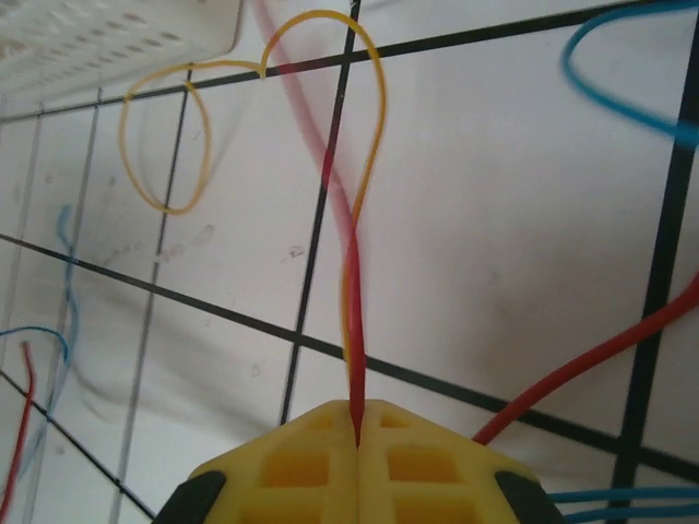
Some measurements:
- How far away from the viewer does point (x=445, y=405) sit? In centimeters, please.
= 11.8
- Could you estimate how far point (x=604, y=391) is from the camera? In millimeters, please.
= 96
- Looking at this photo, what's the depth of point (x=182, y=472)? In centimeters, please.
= 18.4
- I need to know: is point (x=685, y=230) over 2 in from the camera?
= yes
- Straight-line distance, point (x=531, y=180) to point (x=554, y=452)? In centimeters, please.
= 6.6
